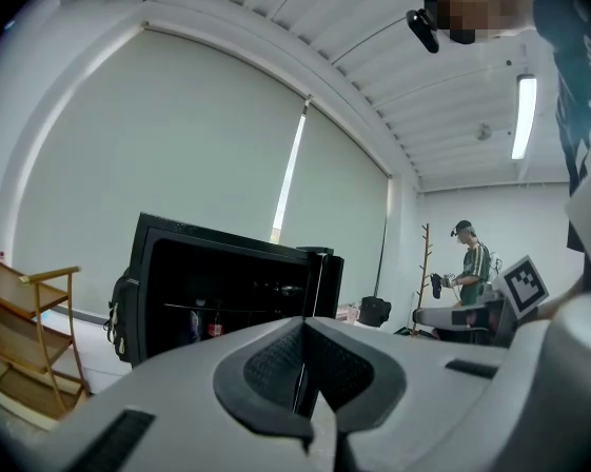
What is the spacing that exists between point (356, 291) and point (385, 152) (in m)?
2.026

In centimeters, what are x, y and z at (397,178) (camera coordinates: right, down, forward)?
(168.7, -97.3, 228.4)

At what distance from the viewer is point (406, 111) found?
144.6cm

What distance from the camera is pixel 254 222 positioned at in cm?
107.2

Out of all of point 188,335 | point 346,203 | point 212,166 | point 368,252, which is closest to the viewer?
point 188,335

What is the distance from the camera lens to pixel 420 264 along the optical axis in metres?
2.503

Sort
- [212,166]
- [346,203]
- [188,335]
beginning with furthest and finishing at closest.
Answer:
1. [346,203]
2. [212,166]
3. [188,335]

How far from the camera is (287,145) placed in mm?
1220

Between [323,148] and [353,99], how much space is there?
760 mm

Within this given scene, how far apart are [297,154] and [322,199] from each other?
0.460 metres

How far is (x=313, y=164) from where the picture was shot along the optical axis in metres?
1.380

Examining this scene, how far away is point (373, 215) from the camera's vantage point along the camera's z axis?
2.012 metres

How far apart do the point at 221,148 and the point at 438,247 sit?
3476 millimetres

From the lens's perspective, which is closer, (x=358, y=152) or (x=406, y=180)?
(x=358, y=152)

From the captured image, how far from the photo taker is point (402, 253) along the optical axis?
2.138m

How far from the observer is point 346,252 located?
1.632m

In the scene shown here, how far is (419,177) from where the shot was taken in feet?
8.762

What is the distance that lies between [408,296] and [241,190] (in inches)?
119.31

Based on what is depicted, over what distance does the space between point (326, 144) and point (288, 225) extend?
971 mm

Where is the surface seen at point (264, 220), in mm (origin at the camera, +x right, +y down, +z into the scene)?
(-216, -109, 1115)

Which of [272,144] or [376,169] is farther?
[376,169]

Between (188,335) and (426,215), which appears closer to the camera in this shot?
(188,335)

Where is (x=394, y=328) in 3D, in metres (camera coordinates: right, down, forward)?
(1.567, 1.468, 2.041)
